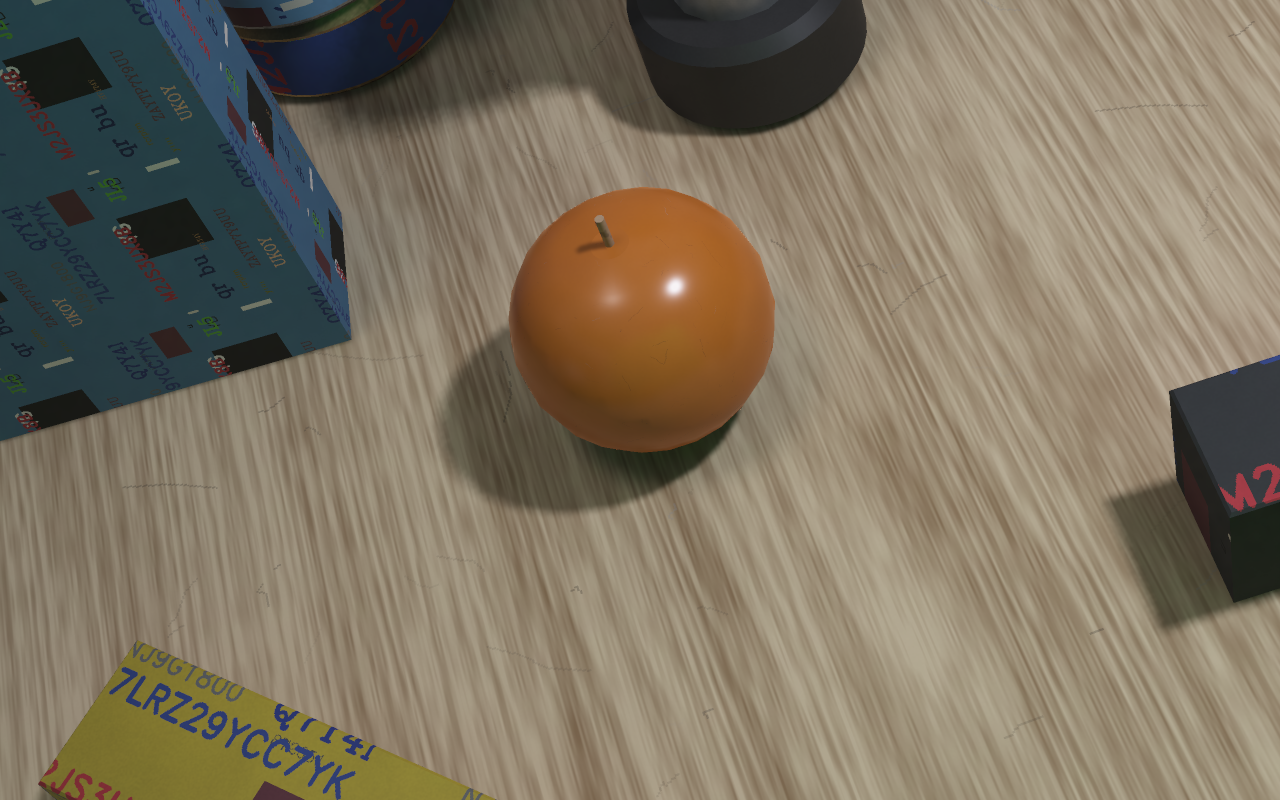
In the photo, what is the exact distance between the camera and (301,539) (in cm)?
58.0

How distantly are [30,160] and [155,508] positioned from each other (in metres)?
0.114

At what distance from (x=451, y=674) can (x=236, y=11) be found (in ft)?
0.771

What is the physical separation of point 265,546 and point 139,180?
0.109m

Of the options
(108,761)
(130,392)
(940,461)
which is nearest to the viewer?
(108,761)

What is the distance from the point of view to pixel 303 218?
0.601m

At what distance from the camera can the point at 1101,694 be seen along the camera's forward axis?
0.492 metres

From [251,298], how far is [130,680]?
0.421ft

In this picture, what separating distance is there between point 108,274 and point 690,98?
0.179 m

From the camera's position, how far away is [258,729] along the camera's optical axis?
50.0 cm

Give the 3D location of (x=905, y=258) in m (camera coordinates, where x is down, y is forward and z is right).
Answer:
(-0.040, 0.582, 0.076)

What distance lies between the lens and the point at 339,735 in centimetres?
49.3

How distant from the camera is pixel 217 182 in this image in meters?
0.557

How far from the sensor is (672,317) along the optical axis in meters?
0.516

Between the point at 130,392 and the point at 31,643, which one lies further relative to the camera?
the point at 130,392

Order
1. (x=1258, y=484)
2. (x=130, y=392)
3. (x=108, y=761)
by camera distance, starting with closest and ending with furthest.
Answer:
1. (x=1258, y=484)
2. (x=108, y=761)
3. (x=130, y=392)

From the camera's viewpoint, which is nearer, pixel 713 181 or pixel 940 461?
pixel 940 461

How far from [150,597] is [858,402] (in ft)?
0.683

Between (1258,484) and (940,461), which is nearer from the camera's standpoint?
(1258,484)

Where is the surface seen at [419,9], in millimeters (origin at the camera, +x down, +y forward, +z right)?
(-128, 670, -72)

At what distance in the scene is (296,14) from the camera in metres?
0.645

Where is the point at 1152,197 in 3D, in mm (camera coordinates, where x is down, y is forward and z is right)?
(-57, 572, 143)

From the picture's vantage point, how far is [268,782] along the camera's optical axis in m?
0.491
